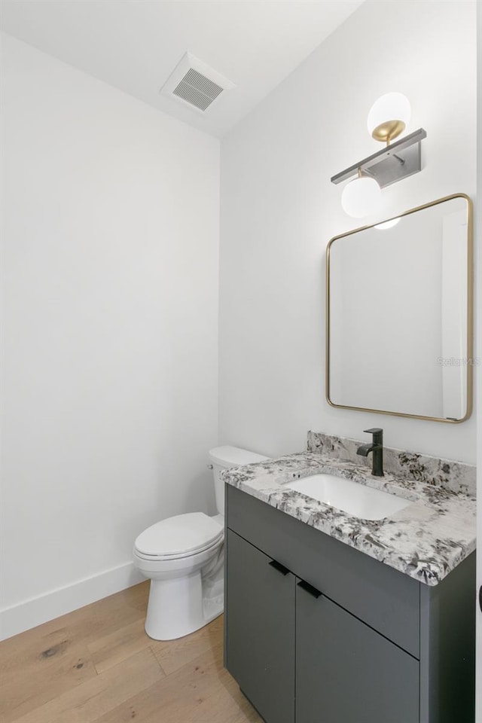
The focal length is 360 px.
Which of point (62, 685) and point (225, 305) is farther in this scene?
point (225, 305)

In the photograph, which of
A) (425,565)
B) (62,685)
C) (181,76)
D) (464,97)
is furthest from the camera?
(181,76)

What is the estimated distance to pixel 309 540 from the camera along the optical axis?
3.35 feet

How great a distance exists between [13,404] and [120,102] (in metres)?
1.77

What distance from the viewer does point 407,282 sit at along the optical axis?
1.36 meters

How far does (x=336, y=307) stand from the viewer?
1.64 meters

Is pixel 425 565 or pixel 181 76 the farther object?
pixel 181 76

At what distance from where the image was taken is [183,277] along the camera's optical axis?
230cm

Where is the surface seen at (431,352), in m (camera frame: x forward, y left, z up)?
(1.30, -0.70, 0.03)

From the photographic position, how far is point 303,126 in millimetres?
1822

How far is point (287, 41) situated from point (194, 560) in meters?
2.51

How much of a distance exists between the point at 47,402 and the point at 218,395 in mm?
1061

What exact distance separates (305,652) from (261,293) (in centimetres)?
163

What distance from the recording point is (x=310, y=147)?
178 centimetres

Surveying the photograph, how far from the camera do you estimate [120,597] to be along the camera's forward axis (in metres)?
1.97

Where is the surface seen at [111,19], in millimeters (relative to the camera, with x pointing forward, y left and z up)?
(1626, 591, 1562)

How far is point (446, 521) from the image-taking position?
952 mm

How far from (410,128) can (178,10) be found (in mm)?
1159

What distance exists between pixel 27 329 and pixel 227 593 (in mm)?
1497

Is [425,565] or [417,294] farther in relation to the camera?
[417,294]

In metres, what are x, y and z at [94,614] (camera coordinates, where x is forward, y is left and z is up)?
(1.83, 0.76, -1.31)

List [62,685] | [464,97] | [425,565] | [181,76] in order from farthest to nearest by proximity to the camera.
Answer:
1. [181,76]
2. [62,685]
3. [464,97]
4. [425,565]

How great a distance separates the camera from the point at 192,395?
2348 mm
